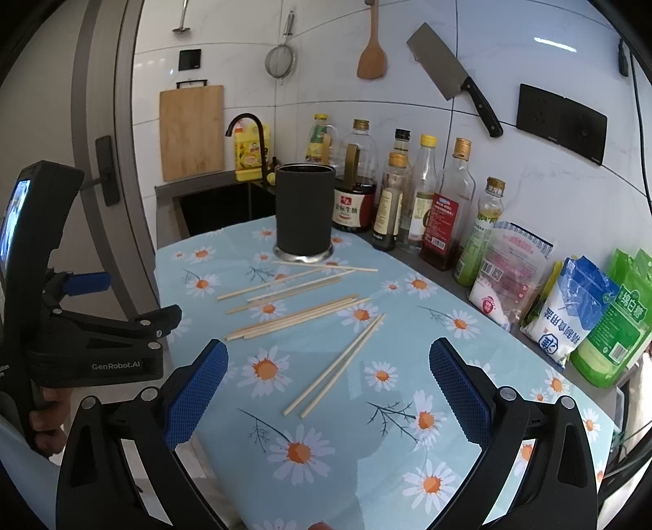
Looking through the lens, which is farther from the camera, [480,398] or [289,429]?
[289,429]

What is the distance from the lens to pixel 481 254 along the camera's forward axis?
386mm

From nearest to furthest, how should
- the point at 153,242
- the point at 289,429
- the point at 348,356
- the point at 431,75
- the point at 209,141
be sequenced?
the point at 289,429 → the point at 348,356 → the point at 431,75 → the point at 209,141 → the point at 153,242

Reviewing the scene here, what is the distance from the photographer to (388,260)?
48.5 centimetres

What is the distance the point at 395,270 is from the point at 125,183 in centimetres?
99.7

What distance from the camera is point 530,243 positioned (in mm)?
283

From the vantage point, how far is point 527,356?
278mm

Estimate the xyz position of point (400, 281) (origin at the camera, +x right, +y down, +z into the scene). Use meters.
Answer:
(0.131, 0.018, 0.430)

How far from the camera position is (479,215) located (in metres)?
0.37

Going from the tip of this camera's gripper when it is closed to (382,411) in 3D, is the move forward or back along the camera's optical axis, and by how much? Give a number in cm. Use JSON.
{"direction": "forward", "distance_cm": 10.2}

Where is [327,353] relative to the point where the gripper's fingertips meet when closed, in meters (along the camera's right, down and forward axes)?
(0.001, 0.064, 0.166)

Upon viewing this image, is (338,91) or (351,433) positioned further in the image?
(338,91)

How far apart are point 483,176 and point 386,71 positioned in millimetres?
343

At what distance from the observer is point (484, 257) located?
36.2cm

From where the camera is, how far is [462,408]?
7.3 cm

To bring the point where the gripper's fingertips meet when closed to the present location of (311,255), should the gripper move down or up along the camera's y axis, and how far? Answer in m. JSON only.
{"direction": "up", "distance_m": 0.065}

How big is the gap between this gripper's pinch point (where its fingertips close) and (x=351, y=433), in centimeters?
15.1

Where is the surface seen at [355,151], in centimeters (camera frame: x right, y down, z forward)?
(6.2, -24.5, 47.2)

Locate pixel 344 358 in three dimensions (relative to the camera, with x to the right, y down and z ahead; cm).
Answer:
(2.2, 10.6, 29.1)

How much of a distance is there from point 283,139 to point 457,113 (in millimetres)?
732

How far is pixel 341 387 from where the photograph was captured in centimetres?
25.6

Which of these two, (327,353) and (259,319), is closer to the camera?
(327,353)

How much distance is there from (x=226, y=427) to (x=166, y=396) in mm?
188

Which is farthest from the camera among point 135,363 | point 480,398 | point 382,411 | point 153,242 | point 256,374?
point 153,242

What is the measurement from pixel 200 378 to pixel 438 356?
0.10 m

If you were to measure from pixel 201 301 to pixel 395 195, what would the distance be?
1.279 feet

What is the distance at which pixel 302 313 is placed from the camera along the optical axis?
35.0 centimetres
